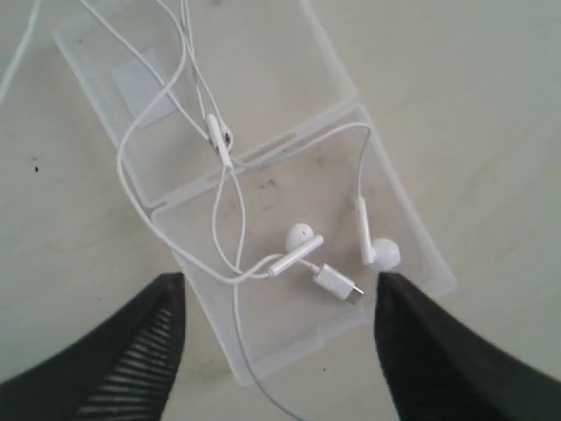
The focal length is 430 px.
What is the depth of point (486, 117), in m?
0.202
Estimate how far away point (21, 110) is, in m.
0.218
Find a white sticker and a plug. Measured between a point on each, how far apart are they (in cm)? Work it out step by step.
White sticker: pixel (141, 84), depth ≈ 21.2 cm
Plug: pixel (337, 283), depth ≈ 21.0 cm
Gap across the image ≈ 13.7 cm
Depth gap = 21.2 − 21.0 = 0.2 cm
Distance = √(gap across the image² + depth gap²) = √(13.7² + 0.2²) = 13.7 cm
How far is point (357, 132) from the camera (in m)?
0.207
